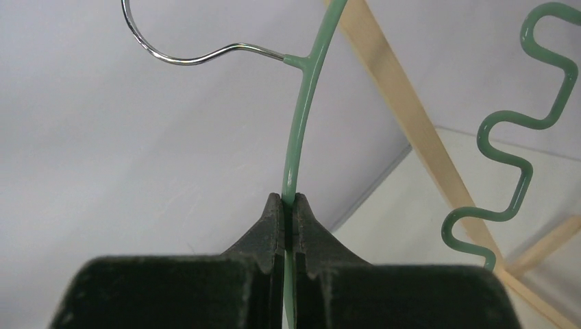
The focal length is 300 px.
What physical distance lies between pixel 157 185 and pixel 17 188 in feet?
0.756

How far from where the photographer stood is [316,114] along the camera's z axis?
2.313 ft

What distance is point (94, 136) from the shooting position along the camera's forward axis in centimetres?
54.6

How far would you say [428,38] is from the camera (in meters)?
0.529

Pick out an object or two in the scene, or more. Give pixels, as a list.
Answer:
- green hanger (306, 89)

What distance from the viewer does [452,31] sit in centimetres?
47.6

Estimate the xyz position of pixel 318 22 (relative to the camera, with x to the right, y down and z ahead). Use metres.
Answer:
(0.054, -0.306, 0.635)

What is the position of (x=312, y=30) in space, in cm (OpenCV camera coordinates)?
(4.1, -29.0, 63.6)

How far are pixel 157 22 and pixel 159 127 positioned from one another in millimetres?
192

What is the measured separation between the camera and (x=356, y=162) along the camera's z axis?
79.6 cm

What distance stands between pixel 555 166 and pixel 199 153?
0.666m

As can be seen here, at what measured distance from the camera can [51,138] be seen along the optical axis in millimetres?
521

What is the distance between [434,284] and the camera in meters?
0.033

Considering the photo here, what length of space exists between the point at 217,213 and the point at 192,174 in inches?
4.49

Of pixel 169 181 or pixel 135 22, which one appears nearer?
pixel 135 22

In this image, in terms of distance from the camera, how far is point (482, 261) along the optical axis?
48.4 centimetres

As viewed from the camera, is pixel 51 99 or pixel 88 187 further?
pixel 88 187

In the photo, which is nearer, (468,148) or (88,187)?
(88,187)
